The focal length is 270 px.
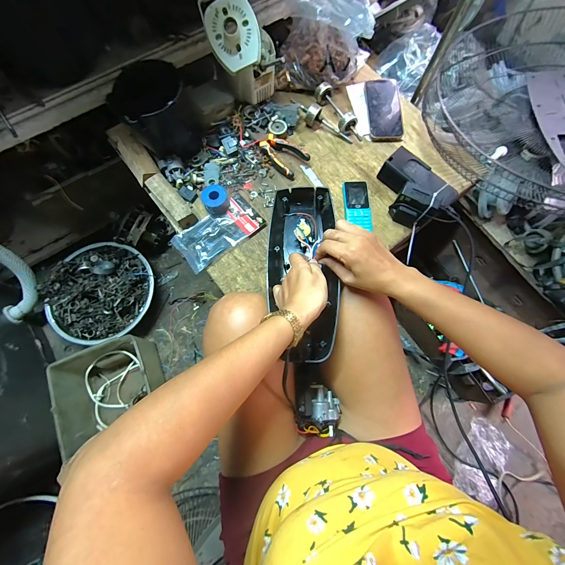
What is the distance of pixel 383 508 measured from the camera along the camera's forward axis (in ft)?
0.827

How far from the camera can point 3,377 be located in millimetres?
671

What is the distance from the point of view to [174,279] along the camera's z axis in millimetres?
880

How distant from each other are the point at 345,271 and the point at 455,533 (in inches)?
11.17

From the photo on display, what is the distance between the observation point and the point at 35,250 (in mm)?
827

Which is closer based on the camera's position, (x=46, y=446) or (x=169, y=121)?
(x=169, y=121)

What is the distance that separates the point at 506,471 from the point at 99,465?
3.190 ft

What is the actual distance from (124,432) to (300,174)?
0.569 m

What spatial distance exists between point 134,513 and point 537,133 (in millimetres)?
852

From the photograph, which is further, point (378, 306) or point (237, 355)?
point (378, 306)

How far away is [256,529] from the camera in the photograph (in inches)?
13.78

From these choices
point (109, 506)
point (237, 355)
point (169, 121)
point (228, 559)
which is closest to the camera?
point (109, 506)

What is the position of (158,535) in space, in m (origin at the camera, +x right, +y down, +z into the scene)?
(-0.079, 0.161, 0.172)

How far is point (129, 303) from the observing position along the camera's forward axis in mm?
765

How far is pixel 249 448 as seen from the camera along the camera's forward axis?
39.8 cm

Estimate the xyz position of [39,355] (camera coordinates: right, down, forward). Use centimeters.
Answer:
(-68.6, 20.6, 76.4)

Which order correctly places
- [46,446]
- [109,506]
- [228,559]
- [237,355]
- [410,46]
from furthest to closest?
1. [410,46]
2. [46,446]
3. [228,559]
4. [237,355]
5. [109,506]

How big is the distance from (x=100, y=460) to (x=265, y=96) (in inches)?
28.59

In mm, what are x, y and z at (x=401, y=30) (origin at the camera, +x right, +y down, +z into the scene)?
(372, -787, 846)

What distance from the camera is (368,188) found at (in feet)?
1.995

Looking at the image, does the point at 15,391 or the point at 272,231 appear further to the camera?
the point at 15,391

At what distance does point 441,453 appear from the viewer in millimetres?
742

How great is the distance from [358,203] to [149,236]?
2.091 ft
